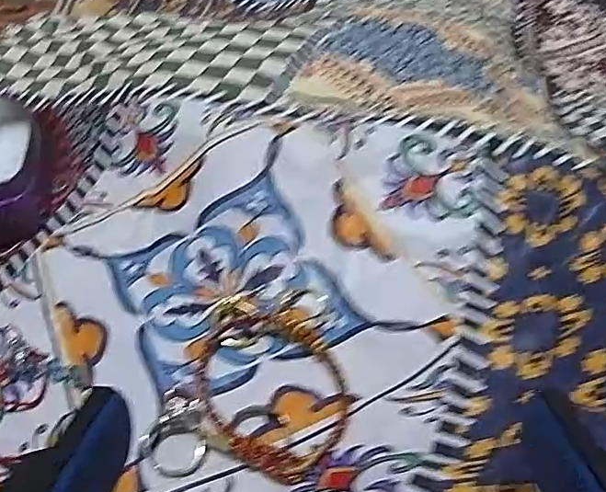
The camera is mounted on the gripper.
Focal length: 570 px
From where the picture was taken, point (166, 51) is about 32.8 cm away.
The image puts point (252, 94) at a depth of 29.3 cm.
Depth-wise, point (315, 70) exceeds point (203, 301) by 8.2 cm.
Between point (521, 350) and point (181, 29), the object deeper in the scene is point (181, 29).
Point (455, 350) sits 19.8 cm from the camera.
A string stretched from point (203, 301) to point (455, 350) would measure 10.3 cm.
